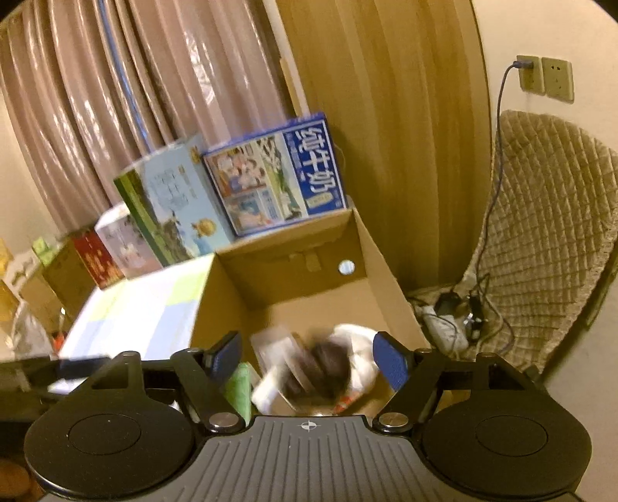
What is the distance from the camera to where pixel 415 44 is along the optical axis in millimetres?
497

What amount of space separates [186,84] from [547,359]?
5.737 feet

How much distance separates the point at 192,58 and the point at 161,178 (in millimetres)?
993

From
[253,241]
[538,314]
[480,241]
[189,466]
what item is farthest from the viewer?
[480,241]

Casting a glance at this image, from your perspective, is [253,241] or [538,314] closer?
[253,241]

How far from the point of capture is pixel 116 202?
1.431 meters

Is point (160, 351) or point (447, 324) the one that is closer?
point (160, 351)

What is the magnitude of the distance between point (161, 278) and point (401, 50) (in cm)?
80.0

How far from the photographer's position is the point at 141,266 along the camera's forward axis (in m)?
0.665

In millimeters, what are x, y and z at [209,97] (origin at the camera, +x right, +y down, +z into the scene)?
(-485, -829, 1178)

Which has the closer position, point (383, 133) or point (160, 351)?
point (160, 351)

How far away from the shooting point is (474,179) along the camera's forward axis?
0.722m

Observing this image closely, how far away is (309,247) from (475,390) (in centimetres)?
35.7

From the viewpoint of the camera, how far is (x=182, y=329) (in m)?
0.486

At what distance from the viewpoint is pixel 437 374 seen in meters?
0.075

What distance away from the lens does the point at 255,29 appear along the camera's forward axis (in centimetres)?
100.7

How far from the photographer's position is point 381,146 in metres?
0.653

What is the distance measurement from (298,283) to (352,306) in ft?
0.295

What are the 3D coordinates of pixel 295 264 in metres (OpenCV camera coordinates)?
(-0.020, -0.004, 0.426)

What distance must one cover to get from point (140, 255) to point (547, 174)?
3.140 ft

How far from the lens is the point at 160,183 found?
1.780ft

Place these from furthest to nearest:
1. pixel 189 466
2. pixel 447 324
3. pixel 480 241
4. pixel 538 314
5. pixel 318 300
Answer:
pixel 480 241 → pixel 447 324 → pixel 538 314 → pixel 318 300 → pixel 189 466

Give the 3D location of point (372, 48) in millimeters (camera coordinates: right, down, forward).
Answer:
(144, -496, 505)
